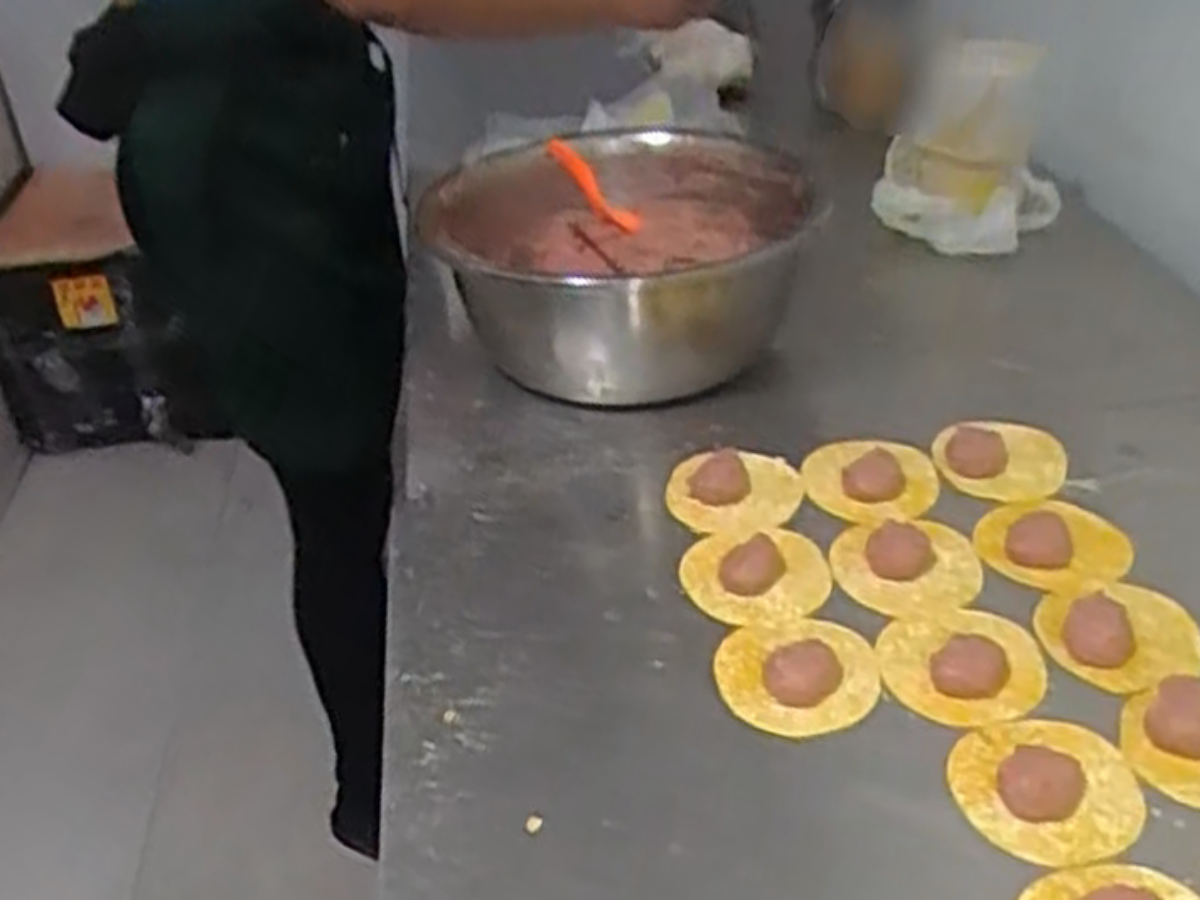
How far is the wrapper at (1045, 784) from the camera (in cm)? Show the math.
Edge pixels: (951, 793), (1143, 794)
Physical span ~ 8.8 cm
Span in pixels = sqrt((1143 - 951)**2 + (794 - 793)**2) = 192 px
Focal length ~ 1270 px
Distance from the camera = focal length * physical span / span in pixels = 1270 * 8.8 / 192 = 58.2 cm
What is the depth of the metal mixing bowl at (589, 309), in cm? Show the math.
Edge pixels: (415, 214), (828, 214)
Physical span ~ 31.4 cm
Span in pixels = 828 - 415 = 413 px
Distance from the camera = focal length * physical span / span in pixels = 1270 * 31.4 / 413 = 96.6 cm
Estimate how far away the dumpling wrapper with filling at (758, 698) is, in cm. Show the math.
Edge pixels: (712, 676), (880, 677)
Physical span ~ 8.5 cm
Span in pixels = sqrt((880 - 712)**2 + (677 - 676)**2) = 168 px
Distance from the camera = focal length * physical span / span in pixels = 1270 * 8.5 / 168 = 64.3 cm
